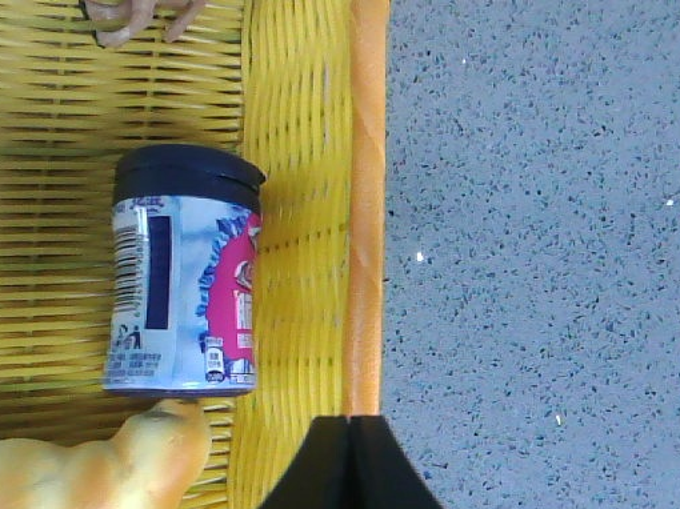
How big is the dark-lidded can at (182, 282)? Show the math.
Real span ≈ 7.9 cm
Edges: (178, 394), (188, 144)
Span in the image = √((188 - 178)² + (394 - 144)²) = 250 px
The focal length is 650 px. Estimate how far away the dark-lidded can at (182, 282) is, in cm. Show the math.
Depth = focal length × real span / span in the image = 650 × 7.9 / 250 = 20.5 cm
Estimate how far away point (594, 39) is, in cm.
30.8
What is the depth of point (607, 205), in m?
0.30
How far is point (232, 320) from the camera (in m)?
0.21
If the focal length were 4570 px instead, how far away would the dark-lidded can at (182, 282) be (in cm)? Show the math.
Depth = focal length × real span / span in the image = 4570 × 7.9 / 250 = 144.4 cm
